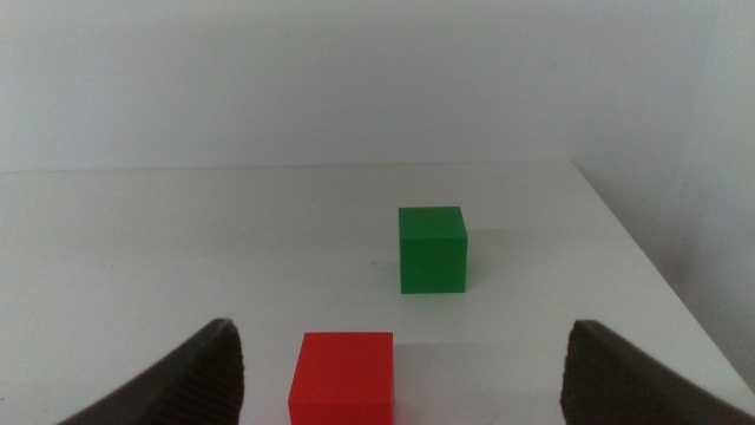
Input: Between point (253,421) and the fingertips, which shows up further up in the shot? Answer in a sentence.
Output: The fingertips are further up in the shot.
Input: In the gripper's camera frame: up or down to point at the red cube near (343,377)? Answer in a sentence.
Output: To face the red cube near (343,377) head-on, the arm should shift in its camera frame down.
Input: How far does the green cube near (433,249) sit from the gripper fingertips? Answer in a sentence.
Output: From the fingertips, the distance to the green cube near (433,249) comes to 28.0 centimetres.
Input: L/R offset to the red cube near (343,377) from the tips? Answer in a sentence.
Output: In the left-right direction, the red cube near (343,377) is displaced from the claw by 2.2 centimetres left.
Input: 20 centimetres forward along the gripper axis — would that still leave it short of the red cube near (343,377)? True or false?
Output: false
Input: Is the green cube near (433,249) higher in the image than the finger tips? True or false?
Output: True.
